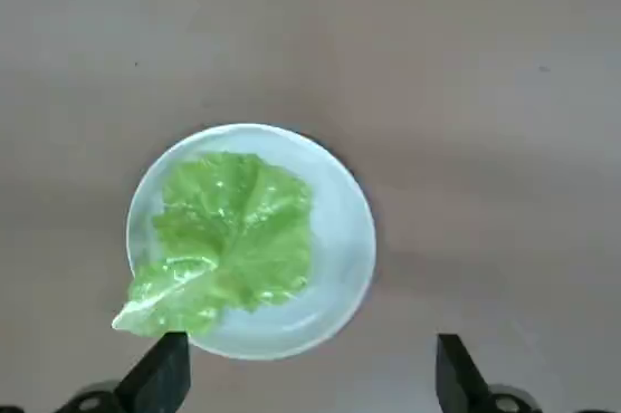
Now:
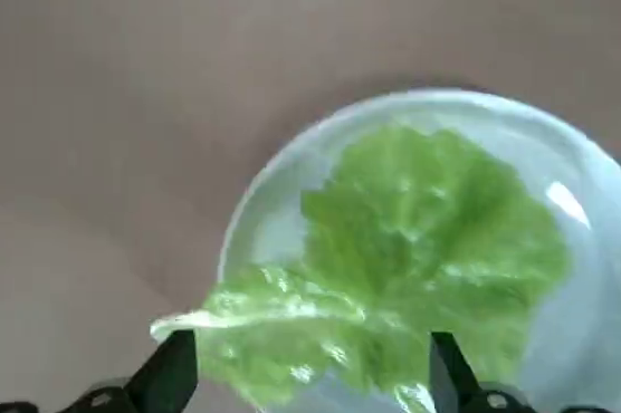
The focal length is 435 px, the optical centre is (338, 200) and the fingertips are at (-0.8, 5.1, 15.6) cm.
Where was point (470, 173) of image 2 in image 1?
[230, 167]
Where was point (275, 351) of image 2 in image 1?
[185, 307]
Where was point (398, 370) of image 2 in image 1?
[259, 286]
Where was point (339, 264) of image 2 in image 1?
[180, 244]
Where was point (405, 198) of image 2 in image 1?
[202, 194]
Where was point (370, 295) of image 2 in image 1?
[212, 251]
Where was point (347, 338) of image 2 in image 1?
[222, 282]
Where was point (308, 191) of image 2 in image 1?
[154, 216]
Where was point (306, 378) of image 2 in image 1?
[212, 315]
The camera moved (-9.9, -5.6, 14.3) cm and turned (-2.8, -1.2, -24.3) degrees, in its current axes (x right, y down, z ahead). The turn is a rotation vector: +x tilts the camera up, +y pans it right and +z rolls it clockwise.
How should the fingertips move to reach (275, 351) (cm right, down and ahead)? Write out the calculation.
Same point in image 1: (185, 307)
Lens distortion: small
Corrected for the turn = (185, 307) rotated by (2.8, 1.2, 24.3) degrees = (170, 215)
Parallax in y = 215 - 351 = -136 px
Pixels from centre = 215 - 200 = 15 px
Depth = (focal length × move down - pixels from centre × move ahead) / parallax = (435 × (-5.6) - 15 × 14.3) / (-136) = (-2436 - 214.5) / (-136) = -2650.5 / (-136) = 19.5 cm
Right of the camera = (x - centre x) × depth / focal length = (275 - 338) × 19.5 / 435 = -2.8 cm
Down from the camera = (y - centre y) × depth / focal length = (351 - 200) × 19.5 / 435 = 6.8 cm
From the fingertips = (right, down, depth) - fingertips = (-2.8, 6.8, 19.5) - (-0.8, 5.1, 15.6) = (-2.0, 1.7, 3.9) cm
If I closed now, would that point be between the fingertips? no
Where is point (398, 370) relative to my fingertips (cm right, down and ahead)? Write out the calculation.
Same point in image 1: (259, 286)
Lens distortion: small
Corrected for the turn = (259, 286) rotated by (2.8, 1.2, 24.3) degrees = (245, 227)
Parallax in x = 245 - 398 = -153 px
Pixels from centre = 245 - 338 = -93 px
Depth = (focal length × move right - pixels from centre × move ahead) / parallax = (435 × (-9.9) - (-93) × 14.3) / (-153) = (-4306.5 - (-1329.9)) / (-153) = -2976.6 / (-153) = 19.5 cm
Right of the camera = (x - centre x) × depth / focal length = (398 - 338) × 19.5 / 435 = 2.7 cm
Down from the camera = (y - centre y) × depth / focal length = (370 - 200) × 19.5 / 435 = 7.6 cm
From the fingertips = (right, down, depth) - fingertips = (2.7, 7.6, 19.5) - (-0.8, 5.1, 15.6) = (3.5, 2.5, 3.9) cm
If I closed now, would that point be between the fingertips? no
